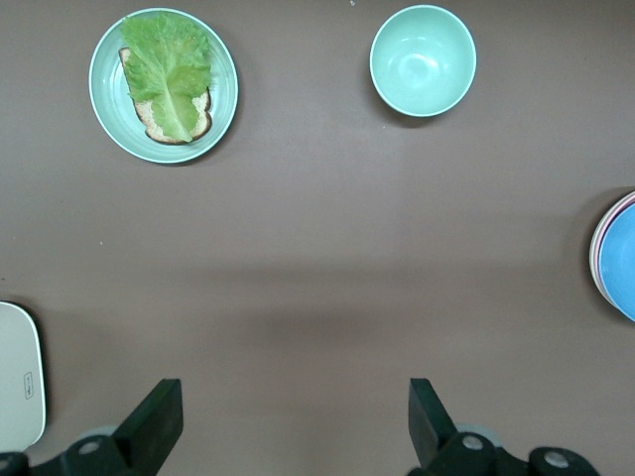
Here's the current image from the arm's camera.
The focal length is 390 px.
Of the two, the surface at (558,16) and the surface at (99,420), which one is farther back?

surface at (99,420)

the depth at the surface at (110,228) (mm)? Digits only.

562

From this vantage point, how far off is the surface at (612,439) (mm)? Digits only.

607

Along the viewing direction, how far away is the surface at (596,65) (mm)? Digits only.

528

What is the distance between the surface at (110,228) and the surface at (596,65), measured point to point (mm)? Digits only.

728

